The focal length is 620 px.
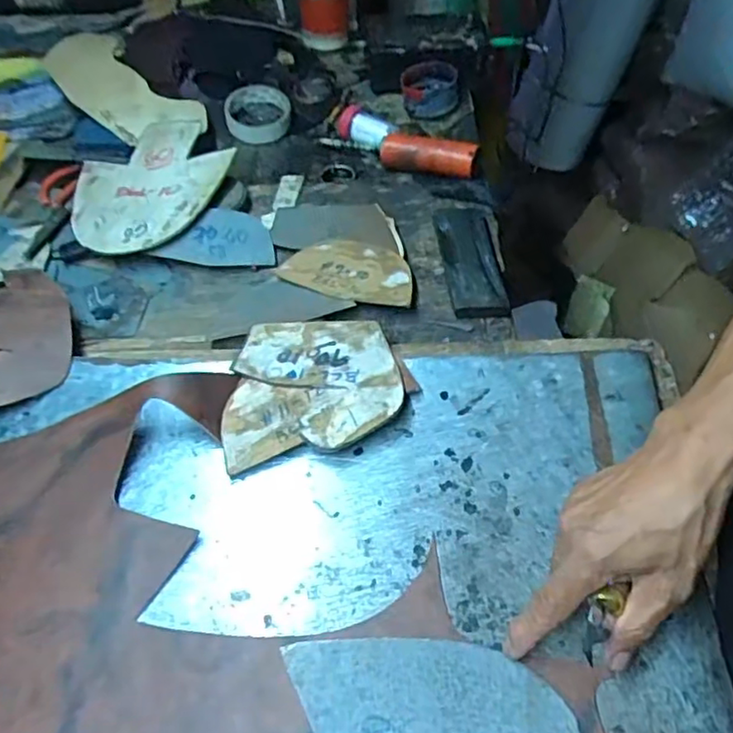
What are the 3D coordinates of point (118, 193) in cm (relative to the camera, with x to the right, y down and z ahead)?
(-27.6, -19.3, 68.9)

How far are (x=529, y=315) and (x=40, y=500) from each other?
0.875m

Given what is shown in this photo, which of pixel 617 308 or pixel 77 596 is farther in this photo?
pixel 617 308

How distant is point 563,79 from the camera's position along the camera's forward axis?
194.7cm

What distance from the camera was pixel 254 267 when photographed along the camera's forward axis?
0.638 meters

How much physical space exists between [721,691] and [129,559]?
0.384 meters

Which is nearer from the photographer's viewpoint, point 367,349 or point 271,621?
point 271,621

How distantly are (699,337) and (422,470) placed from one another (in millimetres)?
1314

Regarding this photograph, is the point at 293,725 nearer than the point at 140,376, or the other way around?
the point at 293,725

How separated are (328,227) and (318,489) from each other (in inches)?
12.21

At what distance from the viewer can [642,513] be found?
34.1 centimetres

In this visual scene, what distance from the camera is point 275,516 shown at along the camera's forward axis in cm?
45.2

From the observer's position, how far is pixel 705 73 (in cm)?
160.9

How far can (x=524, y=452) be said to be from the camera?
465mm

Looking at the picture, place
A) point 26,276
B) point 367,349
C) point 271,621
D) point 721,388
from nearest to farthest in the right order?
point 721,388
point 271,621
point 367,349
point 26,276

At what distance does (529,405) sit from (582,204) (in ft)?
4.687

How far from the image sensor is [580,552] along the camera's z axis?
35.0cm

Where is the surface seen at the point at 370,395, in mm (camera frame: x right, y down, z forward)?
(3, 22, 484)

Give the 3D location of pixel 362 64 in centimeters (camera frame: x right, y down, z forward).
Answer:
(-0.5, -44.5, 90.8)

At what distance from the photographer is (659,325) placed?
1.534 m

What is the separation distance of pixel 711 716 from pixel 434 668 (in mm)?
160

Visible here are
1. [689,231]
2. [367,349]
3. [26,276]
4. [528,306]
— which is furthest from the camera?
[689,231]

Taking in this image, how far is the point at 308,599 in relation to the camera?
41.5cm
